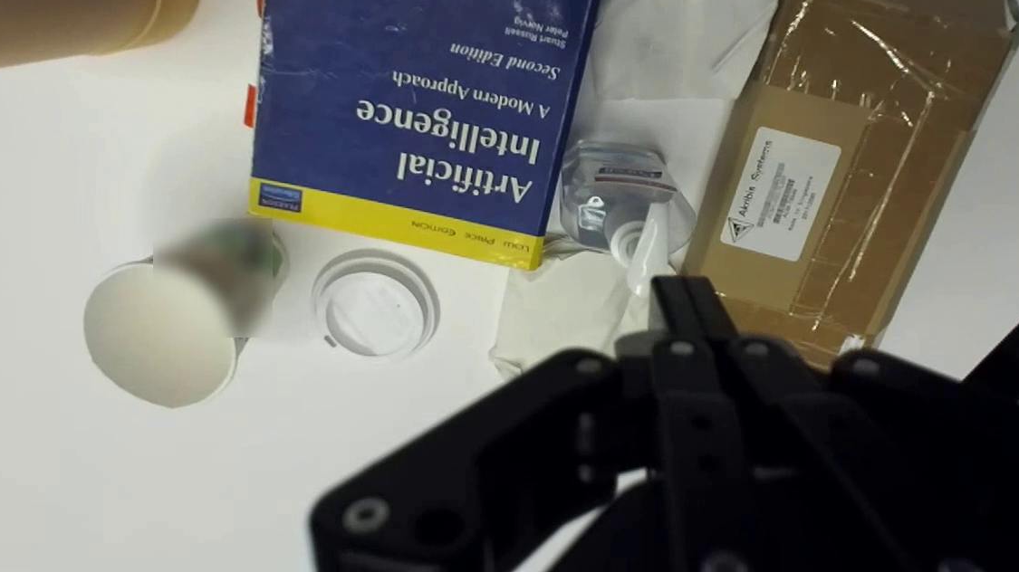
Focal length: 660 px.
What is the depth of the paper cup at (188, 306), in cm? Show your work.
True span ≈ 8.4 cm
Endpoints: (164, 249), (223, 388)
Span in the image = √((223 - 164)² + (388 - 249)²) = 151 px
Depth = focal length × true span / span in the image = 660 × 8.4 / 151 = 36.7 cm
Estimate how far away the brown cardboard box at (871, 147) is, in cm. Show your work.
True span ≈ 13.5 cm
Endpoints: (746, 89), (950, 184)
Span in the image = √((950 - 746)² + (184 - 89)²) = 225 px
Depth = focal length × true span / span in the image = 660 × 13.5 / 225 = 39.6 cm
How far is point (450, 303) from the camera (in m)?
0.491
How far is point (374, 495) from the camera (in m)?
0.089
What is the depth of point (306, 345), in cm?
49.8
